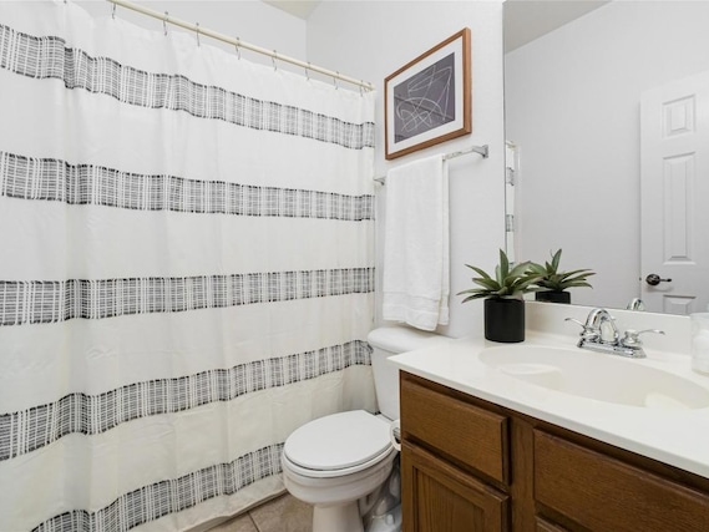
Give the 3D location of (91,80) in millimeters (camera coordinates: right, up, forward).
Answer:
(-885, 626, 1176)

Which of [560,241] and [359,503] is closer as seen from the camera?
[560,241]

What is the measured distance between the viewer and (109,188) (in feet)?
3.91

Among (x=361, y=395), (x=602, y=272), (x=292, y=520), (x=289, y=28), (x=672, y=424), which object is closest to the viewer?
(x=672, y=424)

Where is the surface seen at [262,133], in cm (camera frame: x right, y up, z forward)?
(-39, 57, 147)

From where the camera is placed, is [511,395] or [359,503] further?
[359,503]

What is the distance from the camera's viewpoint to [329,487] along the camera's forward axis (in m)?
1.12

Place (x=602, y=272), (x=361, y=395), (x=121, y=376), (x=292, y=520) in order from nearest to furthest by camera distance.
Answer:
(x=602, y=272) < (x=121, y=376) < (x=292, y=520) < (x=361, y=395)

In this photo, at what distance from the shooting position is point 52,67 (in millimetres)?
1094

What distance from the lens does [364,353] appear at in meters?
1.76

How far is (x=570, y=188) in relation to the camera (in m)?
1.05

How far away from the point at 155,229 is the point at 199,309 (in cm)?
34

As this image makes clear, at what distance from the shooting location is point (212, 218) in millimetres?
1372

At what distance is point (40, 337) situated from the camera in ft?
3.54

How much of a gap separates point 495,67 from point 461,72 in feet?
0.41

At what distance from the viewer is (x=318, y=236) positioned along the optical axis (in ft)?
5.29

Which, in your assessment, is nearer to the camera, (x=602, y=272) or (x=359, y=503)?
(x=602, y=272)

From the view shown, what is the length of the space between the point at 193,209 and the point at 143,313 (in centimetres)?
42

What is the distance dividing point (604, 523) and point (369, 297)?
4.27 ft

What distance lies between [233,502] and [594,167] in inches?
71.6

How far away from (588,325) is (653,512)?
1.81ft

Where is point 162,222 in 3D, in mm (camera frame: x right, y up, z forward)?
(-707, 162, 1282)

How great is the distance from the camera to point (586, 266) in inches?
40.4
